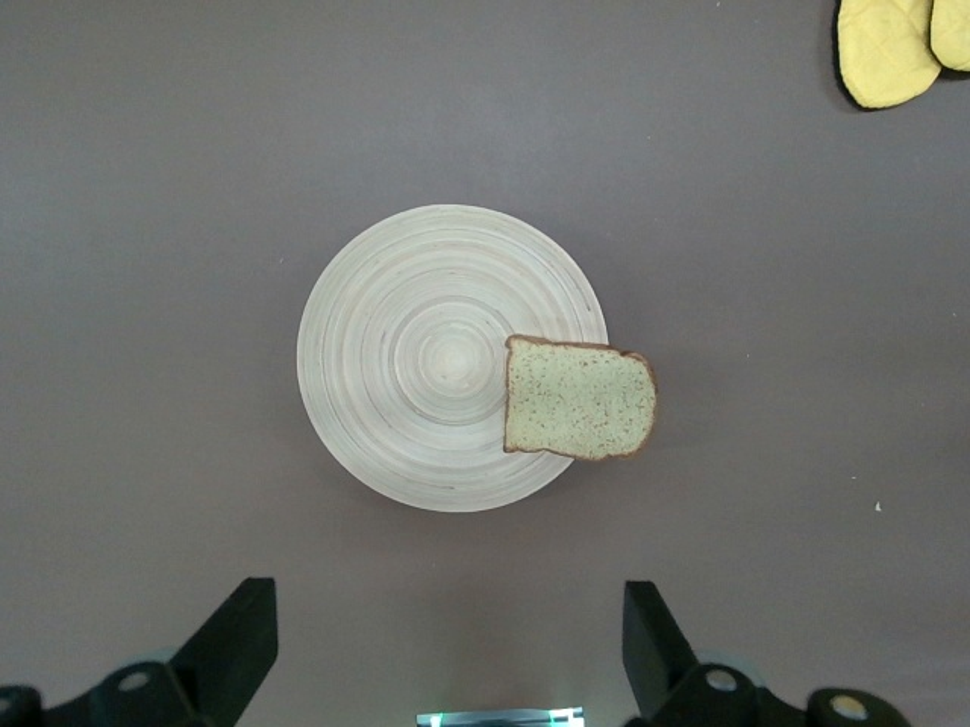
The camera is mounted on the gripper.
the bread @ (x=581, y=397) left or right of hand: Right
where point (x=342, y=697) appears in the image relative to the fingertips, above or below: Below
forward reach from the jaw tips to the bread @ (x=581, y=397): 15.0 inches
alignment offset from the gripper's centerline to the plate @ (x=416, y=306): 2.4 inches left; 3.5 inches up
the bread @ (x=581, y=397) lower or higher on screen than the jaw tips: Higher
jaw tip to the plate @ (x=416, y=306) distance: 16.9 inches
